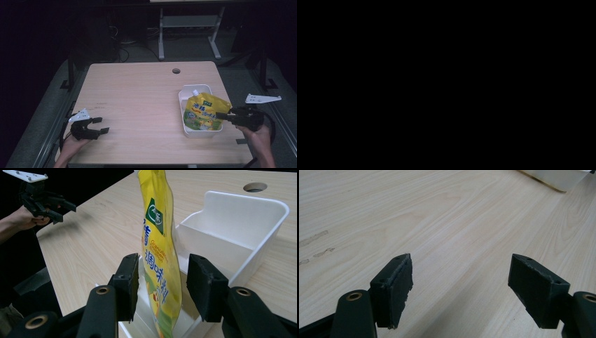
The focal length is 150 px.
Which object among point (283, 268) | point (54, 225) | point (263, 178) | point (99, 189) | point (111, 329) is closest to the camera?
point (111, 329)

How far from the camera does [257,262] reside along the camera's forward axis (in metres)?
0.194

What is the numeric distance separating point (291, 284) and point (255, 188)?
0.977 feet

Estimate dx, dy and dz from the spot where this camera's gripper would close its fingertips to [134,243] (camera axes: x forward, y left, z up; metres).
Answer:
(0.254, 0.041, 0.031)

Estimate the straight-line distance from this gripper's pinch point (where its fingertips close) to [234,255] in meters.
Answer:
0.149

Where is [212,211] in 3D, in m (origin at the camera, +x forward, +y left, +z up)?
(0.267, -0.113, 0.074)

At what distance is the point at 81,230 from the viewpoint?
1.639ft

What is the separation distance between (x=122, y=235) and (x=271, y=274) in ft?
1.043

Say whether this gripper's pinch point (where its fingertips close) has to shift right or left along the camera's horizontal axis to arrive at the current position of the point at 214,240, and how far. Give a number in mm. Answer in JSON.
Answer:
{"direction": "right", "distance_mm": 89}

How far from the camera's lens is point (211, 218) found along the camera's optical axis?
0.277 m

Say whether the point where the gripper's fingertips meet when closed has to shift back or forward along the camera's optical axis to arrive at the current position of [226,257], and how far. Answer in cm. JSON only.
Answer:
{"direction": "forward", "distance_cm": 11.3}

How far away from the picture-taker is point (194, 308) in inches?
8.55

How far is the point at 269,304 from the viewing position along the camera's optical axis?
0.198 meters

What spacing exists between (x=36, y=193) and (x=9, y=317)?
351 millimetres

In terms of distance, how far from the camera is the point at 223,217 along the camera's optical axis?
25.7cm

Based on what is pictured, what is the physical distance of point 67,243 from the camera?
0.470 metres

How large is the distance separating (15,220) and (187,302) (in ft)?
1.803

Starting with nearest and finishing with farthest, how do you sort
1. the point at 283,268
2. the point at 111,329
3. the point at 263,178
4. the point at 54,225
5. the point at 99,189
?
the point at 111,329 < the point at 283,268 < the point at 263,178 < the point at 54,225 < the point at 99,189

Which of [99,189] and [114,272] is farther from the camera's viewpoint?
[99,189]

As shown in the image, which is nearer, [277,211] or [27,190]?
[277,211]

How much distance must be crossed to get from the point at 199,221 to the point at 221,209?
49 mm

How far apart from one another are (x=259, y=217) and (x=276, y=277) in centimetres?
8.9

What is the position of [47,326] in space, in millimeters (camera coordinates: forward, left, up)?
(50, 33, -24)

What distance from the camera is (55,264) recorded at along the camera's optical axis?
0.409m

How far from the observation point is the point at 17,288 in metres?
1.453

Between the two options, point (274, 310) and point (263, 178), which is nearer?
point (274, 310)

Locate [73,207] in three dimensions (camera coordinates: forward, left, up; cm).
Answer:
(48.9, 24.2, 15.0)
